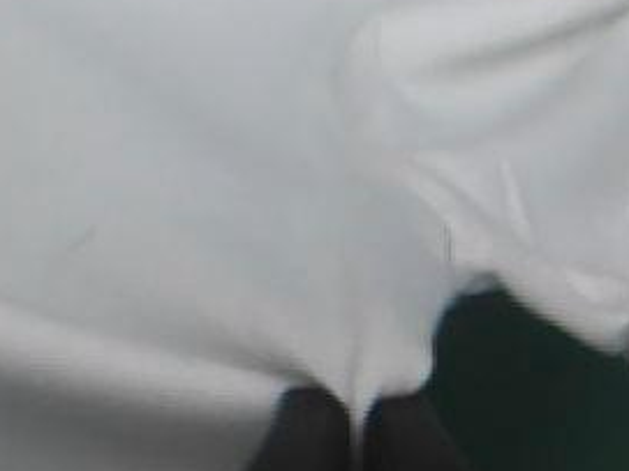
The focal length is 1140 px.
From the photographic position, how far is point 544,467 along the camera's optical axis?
0.30m

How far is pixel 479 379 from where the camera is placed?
1.015 ft

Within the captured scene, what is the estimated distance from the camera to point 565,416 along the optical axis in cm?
30.4

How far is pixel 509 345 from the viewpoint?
1.010ft

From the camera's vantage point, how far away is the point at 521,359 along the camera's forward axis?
0.31 m

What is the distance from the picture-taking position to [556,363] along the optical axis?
0.999 ft

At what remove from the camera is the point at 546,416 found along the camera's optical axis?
1.001 ft

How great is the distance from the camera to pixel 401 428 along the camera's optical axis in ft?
0.35

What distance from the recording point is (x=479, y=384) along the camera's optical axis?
1.015 feet

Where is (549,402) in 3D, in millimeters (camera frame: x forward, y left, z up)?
(305, -62, -44)
